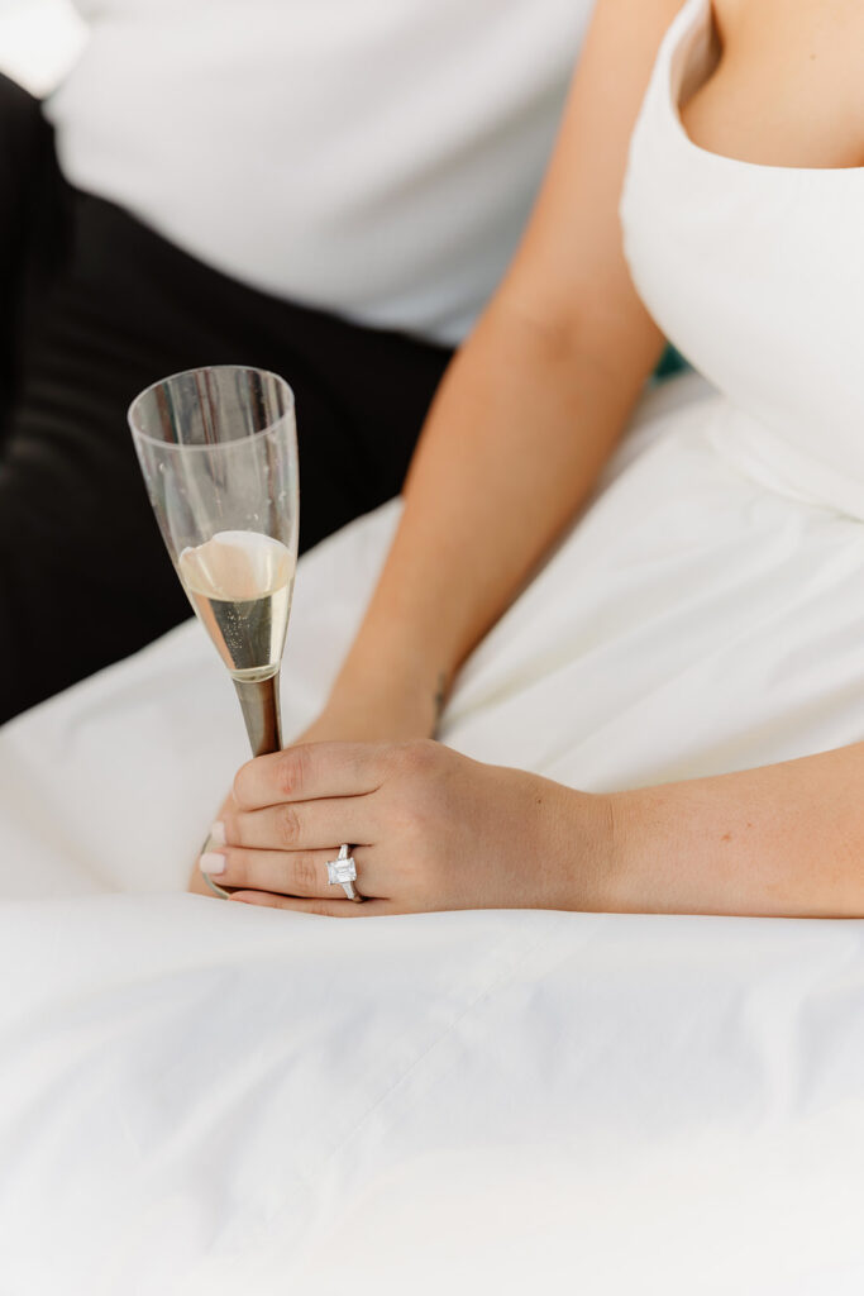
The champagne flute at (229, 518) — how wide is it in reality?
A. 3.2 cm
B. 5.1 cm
B
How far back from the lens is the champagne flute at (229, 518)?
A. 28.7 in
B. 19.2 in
A
